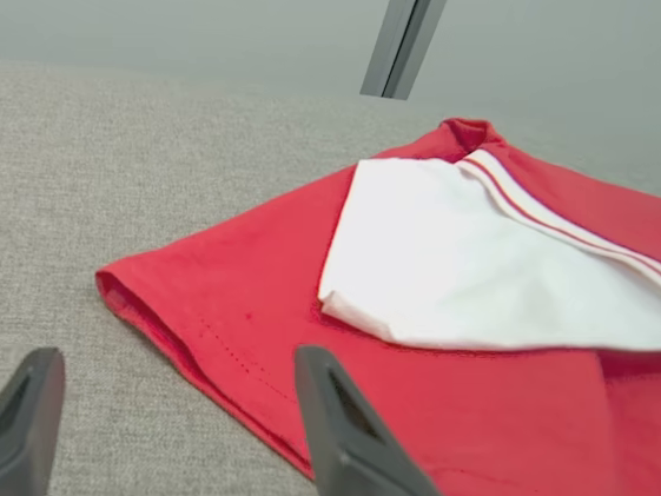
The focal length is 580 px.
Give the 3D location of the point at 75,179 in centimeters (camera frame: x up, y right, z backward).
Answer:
(3.0, -10.7, -23.4)

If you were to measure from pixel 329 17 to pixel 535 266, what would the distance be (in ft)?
1.745

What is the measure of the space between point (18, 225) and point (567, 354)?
0.626ft

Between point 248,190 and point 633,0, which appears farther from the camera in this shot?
point 633,0

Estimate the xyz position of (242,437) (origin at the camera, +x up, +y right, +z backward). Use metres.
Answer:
(-0.053, -0.024, -0.155)

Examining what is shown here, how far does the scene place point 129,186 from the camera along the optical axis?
0.784 ft

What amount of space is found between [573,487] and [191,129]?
0.240m

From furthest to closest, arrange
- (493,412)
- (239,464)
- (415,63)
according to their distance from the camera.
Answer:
(415,63) > (493,412) > (239,464)

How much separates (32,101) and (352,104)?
20.0 centimetres

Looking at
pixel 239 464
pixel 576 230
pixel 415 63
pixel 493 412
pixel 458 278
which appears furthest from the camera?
pixel 415 63

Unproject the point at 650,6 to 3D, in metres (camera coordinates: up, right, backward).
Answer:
(0.274, 0.360, -0.783)

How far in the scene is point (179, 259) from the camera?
19.5 centimetres

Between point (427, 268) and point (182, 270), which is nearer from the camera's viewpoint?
point (182, 270)

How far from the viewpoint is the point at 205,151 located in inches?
11.19

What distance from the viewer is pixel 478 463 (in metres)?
0.150

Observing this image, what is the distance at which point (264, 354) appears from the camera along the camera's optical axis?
0.177 metres

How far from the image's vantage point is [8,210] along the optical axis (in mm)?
206

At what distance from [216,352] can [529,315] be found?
0.338 feet

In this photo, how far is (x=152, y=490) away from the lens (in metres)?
0.135

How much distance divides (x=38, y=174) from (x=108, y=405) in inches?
5.02

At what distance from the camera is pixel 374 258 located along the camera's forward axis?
0.222m

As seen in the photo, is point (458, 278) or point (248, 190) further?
point (248, 190)

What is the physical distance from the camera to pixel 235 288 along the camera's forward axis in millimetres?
197
